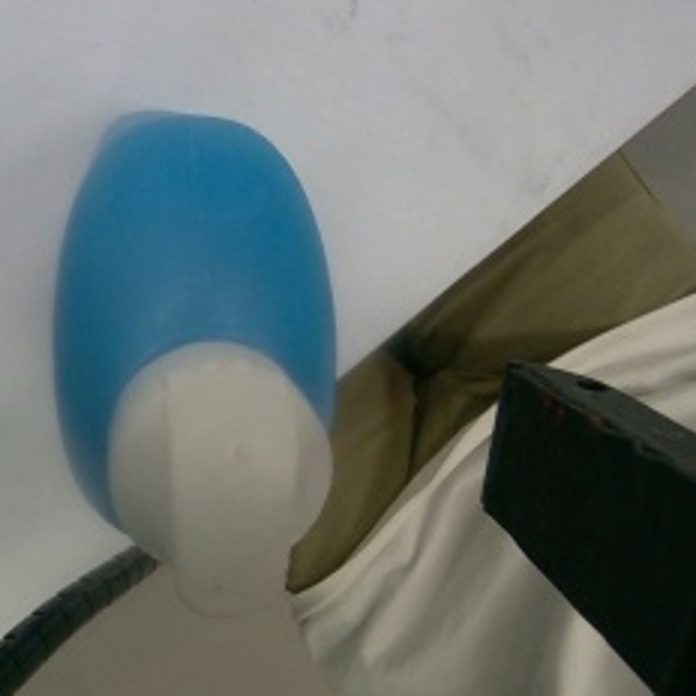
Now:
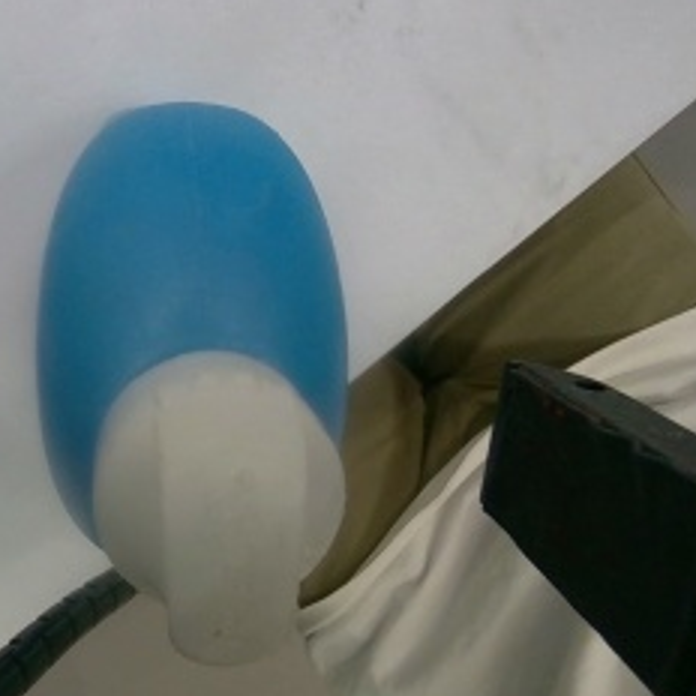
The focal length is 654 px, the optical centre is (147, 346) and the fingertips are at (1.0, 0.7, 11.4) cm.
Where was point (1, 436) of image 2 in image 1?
[15, 422]
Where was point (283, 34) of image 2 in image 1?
[278, 40]
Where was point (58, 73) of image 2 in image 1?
[63, 78]
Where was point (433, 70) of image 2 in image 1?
[422, 74]
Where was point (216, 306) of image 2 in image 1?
[218, 301]
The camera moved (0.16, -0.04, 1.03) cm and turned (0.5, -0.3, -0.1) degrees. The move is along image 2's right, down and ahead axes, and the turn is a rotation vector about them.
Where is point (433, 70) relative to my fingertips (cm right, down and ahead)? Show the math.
In image 1: (422, 74)
Lens distortion: small
Without the rotation = (422, 74) rotated by (-0.5, 0.3, 0.1) degrees = (426, 81)
Parallax in y = 81 - 70 = 11 px
Pixels from centre = 81 - 346 = -265 px
Depth = (focal length × move down - pixels from centre × move ahead) / parallax = (654 × (-0.04) - (-265) × 1.03) / 11 = (-26.16 - (-272.95)) / 11 = 246.79 / 11 = 22.4 cm
Right of the camera = (x - centre x) × depth / focal length = (433 - 147) × 22.4 / 654 = 9.8 cm
Down from the camera = (y - centre y) × depth / focal length = (70 - 346) × 22.4 / 654 = -9.5 cm
Offset = (right, down, depth) - fingertips = (9.8, -9.5, 22.4) - (1.0, 0.7, 11.4) = (8.8, -10.2, 11.0) cm
Would the fingertips close on that exact spot? no
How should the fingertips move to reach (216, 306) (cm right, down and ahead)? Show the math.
In image 1: (218, 301)
Lens distortion: small
Without the rotation = (218, 301) rotated by (-0.5, 0.3, 0.1) degrees = (221, 307)
Parallax in x = 221 - 216 = 5 px, too small to triangulate
Depth ≈ 12.2 cm
Right of the camera = (x - centre x) × depth / focal length = (216 - 147) × 12.2 / 654 = 1.3 cm
Down from the camera = (y - centre y) × depth / focal length = (306 - 346) × 12.2 / 654 = -0.7 cm
Offset = (right, down, depth) - fingertips = (1.3, -0.7, 12.2) - (1.0, 0.7, 11.4) = (0.3, -1.4, 0.8) cm
Would the fingertips close on that exact spot? maybe
